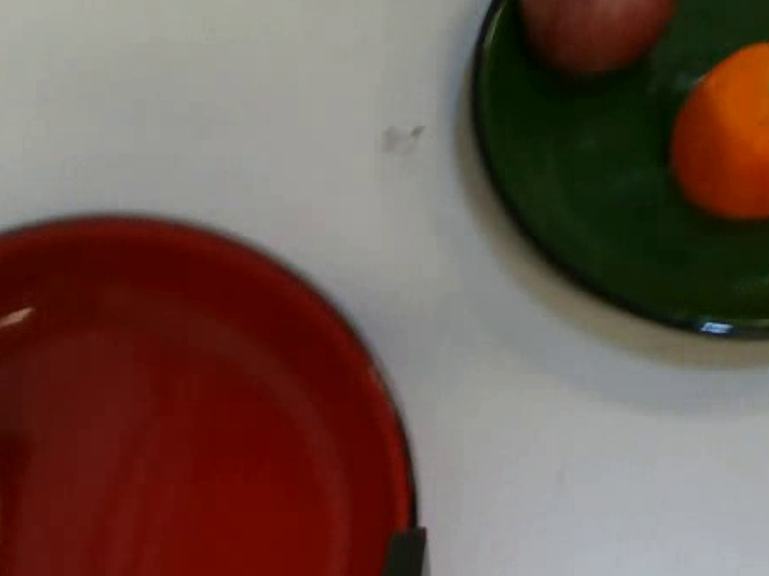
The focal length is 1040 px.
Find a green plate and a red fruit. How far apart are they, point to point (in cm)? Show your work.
Green plate: at (604, 219), depth: about 45.2 cm
Red fruit: at (595, 9), depth: about 43.1 cm
Difference across the image: about 8.3 cm
Depth difference = 45.2 - 43.1 = 2.1 cm
Distance = sqrt(difference across the image^2 + depth difference^2) = sqrt(8.3^2 + 2.1^2) = 8.6 cm
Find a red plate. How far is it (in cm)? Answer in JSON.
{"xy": [171, 495], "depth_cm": 41.1}
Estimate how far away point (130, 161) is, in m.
0.47
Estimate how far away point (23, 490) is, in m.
0.41
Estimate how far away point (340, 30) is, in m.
0.49
